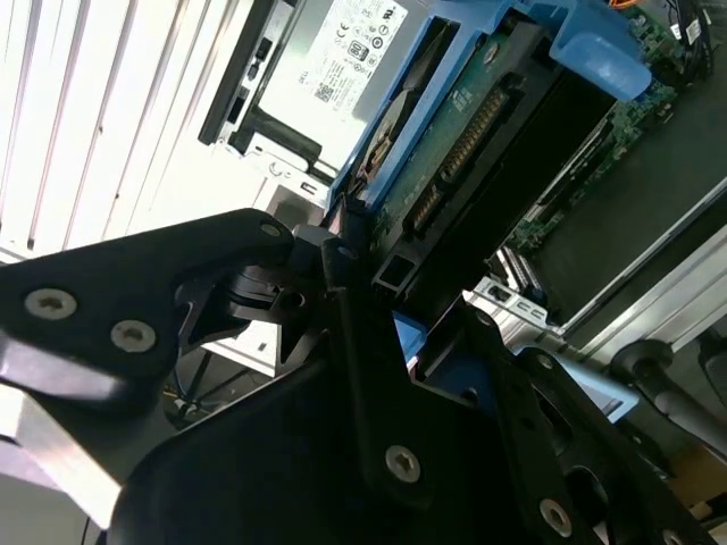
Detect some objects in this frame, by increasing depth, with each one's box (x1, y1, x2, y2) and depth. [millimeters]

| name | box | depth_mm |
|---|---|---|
| blue plastic drive caddy | [328, 0, 651, 361] | 85 |
| green circuit board | [371, 34, 511, 249] | 109 |
| green circuit board | [508, 7, 682, 255] | 443 |

